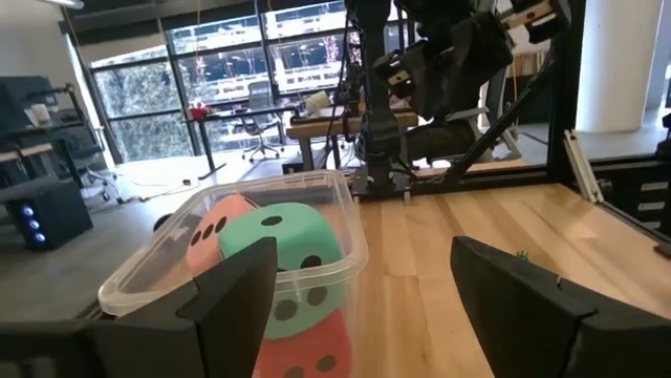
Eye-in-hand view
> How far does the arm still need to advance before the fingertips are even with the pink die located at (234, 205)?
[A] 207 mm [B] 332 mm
A
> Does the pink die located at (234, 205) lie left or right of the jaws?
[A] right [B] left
B
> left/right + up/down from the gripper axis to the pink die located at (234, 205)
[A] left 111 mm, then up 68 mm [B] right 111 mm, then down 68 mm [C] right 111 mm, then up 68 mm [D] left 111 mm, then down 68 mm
D
